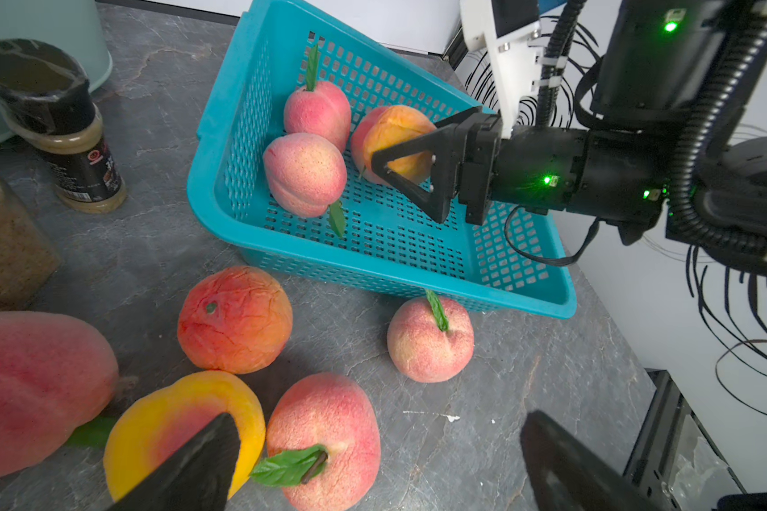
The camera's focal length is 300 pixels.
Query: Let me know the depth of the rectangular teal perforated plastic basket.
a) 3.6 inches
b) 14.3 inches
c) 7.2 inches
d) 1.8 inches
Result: c)
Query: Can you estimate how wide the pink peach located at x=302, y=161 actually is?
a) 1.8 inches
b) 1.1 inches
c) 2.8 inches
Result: c)
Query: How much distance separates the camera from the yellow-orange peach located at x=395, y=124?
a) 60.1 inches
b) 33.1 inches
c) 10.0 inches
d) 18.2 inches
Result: c)
